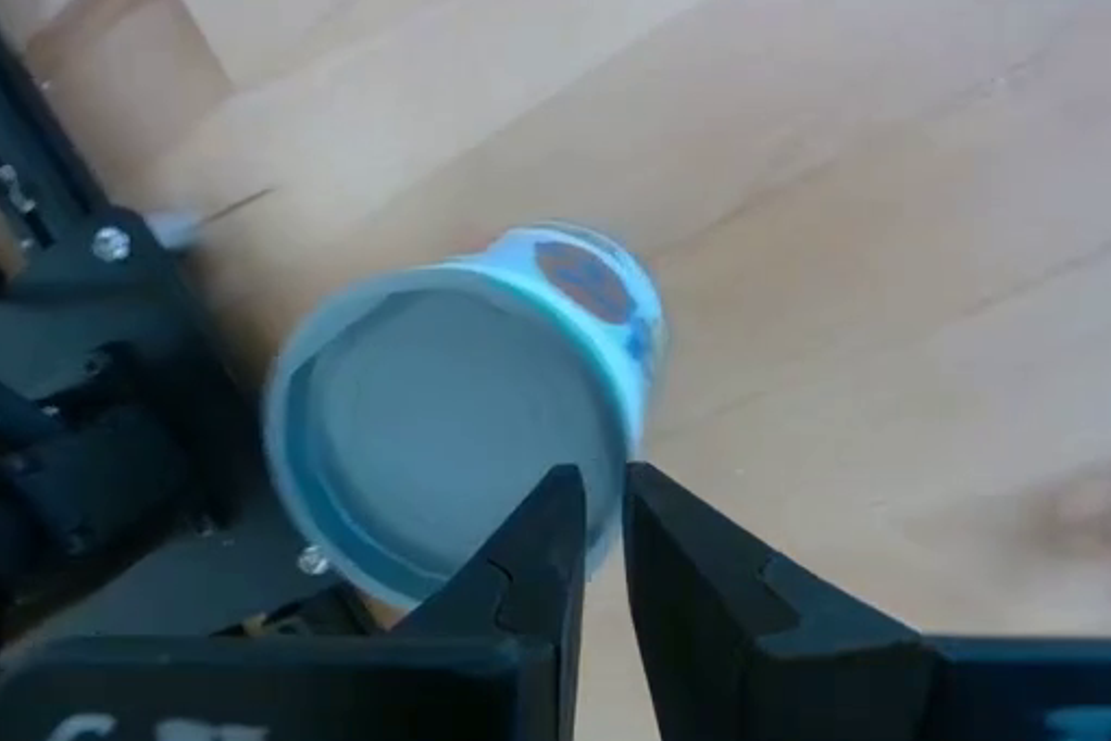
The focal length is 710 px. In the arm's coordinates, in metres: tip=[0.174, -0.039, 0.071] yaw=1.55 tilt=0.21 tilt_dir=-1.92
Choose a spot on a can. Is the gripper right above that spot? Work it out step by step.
Can: at (466, 374)
Where the gripper would land: (600, 465)
Gap right in the image ~ -0.023 m
Gap up in the image ~ 0.014 m
Image right, in the arm's axes = (cos(yaw), sin(yaw)) = (cos(1.55), sin(1.55)) = (0.021, 1.000)
Image up, in the arm's axes = (-sin(yaw), cos(yaw)) = (-1.000, 0.021)
Move = gap right * image right + gap up * image up = -0.023 * (0.021, 1.000) + 0.014 * (-1.000, 0.021) = (-0.014, -0.023) m
Target = tip + move = (0.174, -0.039) + (-0.014, -0.023) = (0.160, -0.062) m
Distance to move = sqrt((-0.014)**2 + (-0.023)**2) = 0.027 m
Lined up (within 0.02 m)? 0.027 >= 0.02, so no
